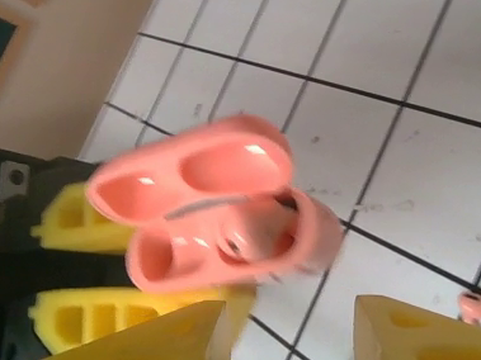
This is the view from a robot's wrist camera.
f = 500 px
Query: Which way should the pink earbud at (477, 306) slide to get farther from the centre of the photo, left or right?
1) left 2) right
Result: 2
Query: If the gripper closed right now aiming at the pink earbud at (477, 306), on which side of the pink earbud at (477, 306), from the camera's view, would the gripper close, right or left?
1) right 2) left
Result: 2
